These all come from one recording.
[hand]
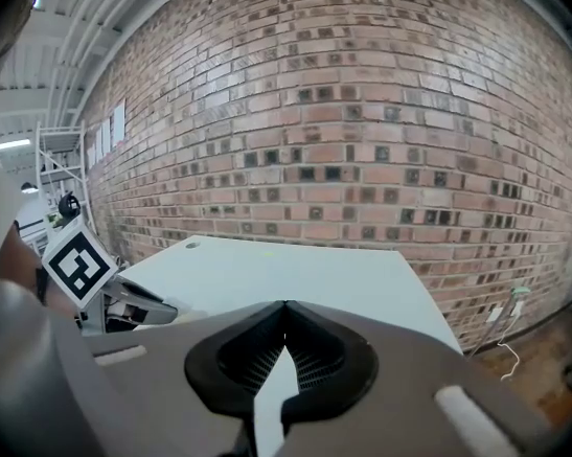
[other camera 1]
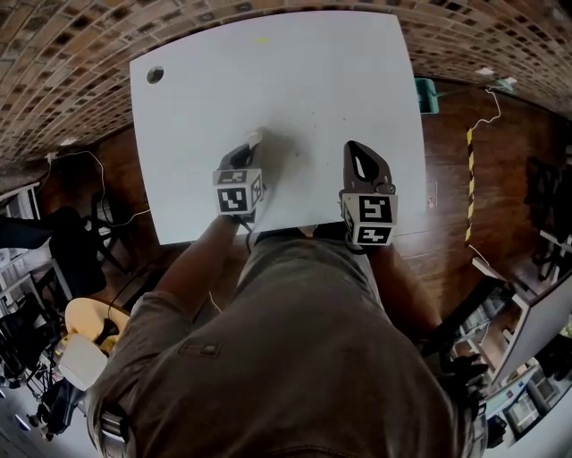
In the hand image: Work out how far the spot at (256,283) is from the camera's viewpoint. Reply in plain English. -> The camera is 13.3 inches from the spot at (256,283).
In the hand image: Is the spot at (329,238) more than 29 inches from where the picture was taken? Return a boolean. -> False
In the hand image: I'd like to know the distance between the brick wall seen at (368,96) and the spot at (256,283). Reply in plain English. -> approx 23.0 inches
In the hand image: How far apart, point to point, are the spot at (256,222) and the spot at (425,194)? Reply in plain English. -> Roughly 22.0 inches.
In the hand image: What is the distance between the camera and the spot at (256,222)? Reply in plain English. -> The depth is 22.0 inches.
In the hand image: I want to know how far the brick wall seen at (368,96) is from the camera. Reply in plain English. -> The depth is 13.3 inches.
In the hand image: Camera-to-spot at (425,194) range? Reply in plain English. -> Maybe 14.9 inches.
